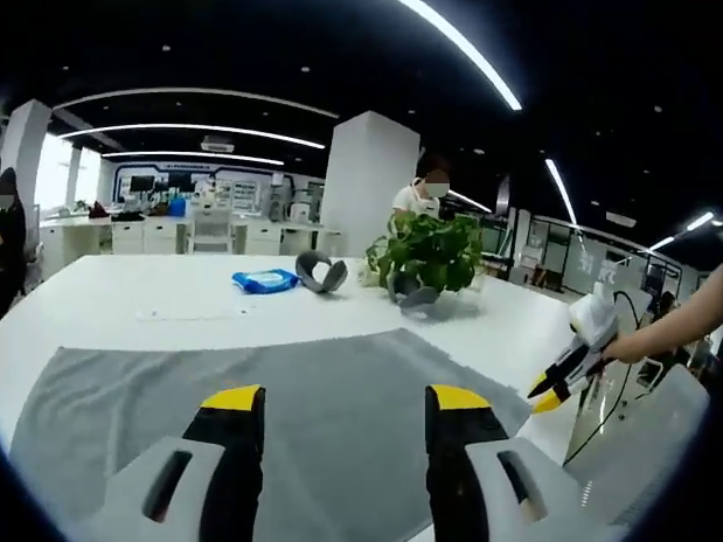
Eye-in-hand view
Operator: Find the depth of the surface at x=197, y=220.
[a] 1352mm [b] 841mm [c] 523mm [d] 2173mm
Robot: d
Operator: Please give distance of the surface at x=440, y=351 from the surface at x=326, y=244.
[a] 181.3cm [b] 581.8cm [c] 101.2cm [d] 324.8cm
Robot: d
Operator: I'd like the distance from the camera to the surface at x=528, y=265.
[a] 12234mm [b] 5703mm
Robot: b
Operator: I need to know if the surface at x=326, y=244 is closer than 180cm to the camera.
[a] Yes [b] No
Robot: b
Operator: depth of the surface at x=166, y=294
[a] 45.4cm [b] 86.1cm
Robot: a
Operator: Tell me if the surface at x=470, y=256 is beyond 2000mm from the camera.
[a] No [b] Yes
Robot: a
